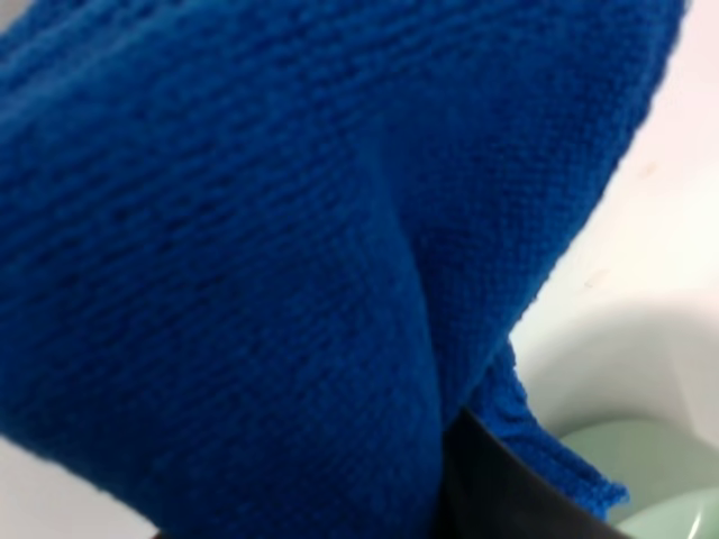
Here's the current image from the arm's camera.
Q: Compared with pixel (676, 486), is pixel (680, 140) closer to the camera?
A: yes
Q: In the actual world, pixel (564, 401) is how far from pixel (680, 140)? Answer in inches. Tell me briefly.
A: Pixel (564, 401) and pixel (680, 140) are 3.5 inches apart.
Q: What's the camera's distance to pixel (621, 364)? Answer in inches. Tell me briefly.
A: Pixel (621, 364) is at a depth of 8.8 inches.
Q: What distance separates pixel (564, 401) from the camera? Answer in inches. Tell me briefly.
A: The camera depth at pixel (564, 401) is 8.9 inches.
Q: Estimate the true distance between pixel (670, 413) and pixel (621, 364). Answer in inches. Use a full sentence.
A: The vector from pixel (670, 413) to pixel (621, 364) has a length of 1.1 inches.
Q: I'm wondering how far pixel (694, 455) is from pixel (676, 486). Answer in inches. Use a full sentence.
A: A straight line from pixel (676, 486) to pixel (694, 455) would be 0.5 inches long.
